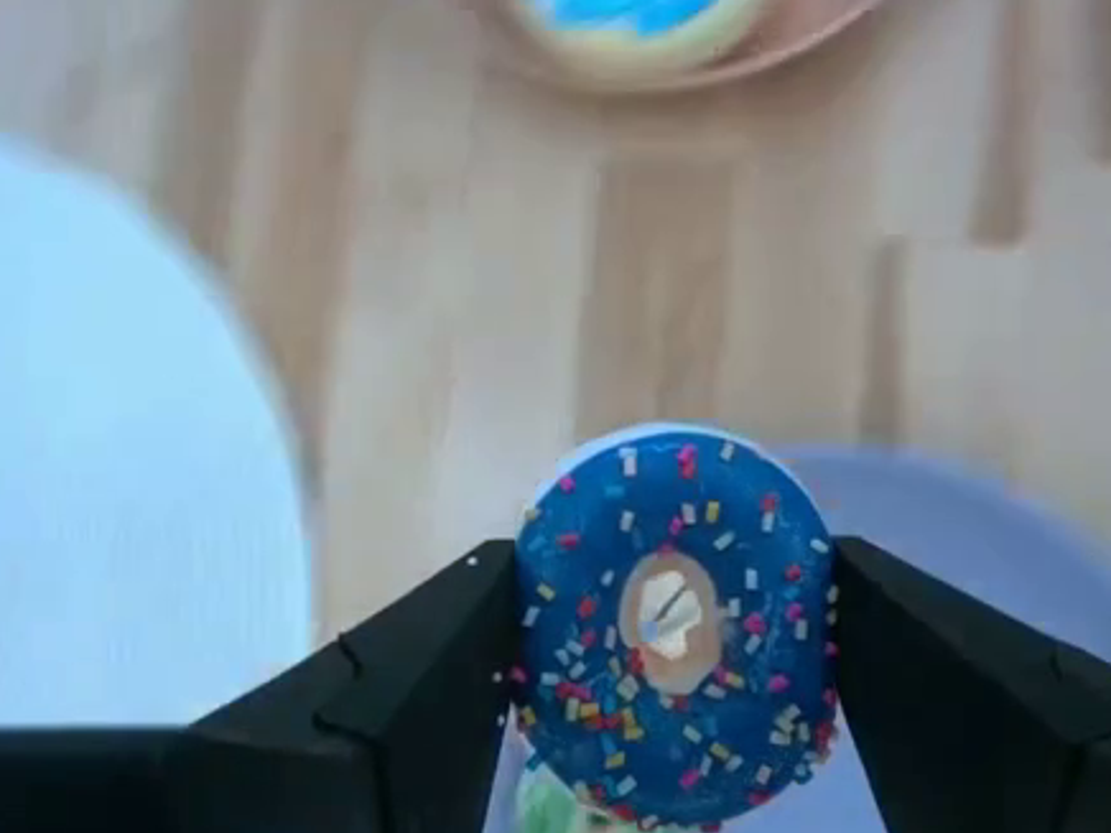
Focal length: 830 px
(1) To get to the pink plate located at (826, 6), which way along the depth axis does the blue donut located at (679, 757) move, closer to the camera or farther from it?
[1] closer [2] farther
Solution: [2] farther
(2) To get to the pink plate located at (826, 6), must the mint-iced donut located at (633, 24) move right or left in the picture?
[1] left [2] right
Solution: [2] right
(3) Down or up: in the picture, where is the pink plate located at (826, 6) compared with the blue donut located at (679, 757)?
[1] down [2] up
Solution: [2] up
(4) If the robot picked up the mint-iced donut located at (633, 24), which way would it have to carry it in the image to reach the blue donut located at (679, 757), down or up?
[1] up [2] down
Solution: [2] down
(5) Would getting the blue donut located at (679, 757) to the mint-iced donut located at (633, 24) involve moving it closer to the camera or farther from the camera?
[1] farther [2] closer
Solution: [1] farther
